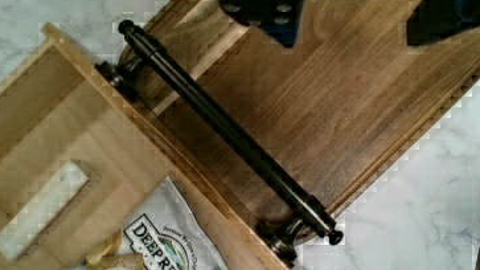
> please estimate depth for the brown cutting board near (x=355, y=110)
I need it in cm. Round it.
approx. 46 centimeters
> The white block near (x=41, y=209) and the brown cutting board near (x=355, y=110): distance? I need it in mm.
approx. 344 millimeters
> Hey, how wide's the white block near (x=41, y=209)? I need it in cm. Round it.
approx. 3 centimeters
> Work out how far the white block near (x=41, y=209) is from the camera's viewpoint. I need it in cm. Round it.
approx. 41 centimeters
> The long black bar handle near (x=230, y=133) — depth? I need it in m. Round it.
approx. 0.39 meters
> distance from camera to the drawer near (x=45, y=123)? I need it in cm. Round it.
approx. 46 centimeters
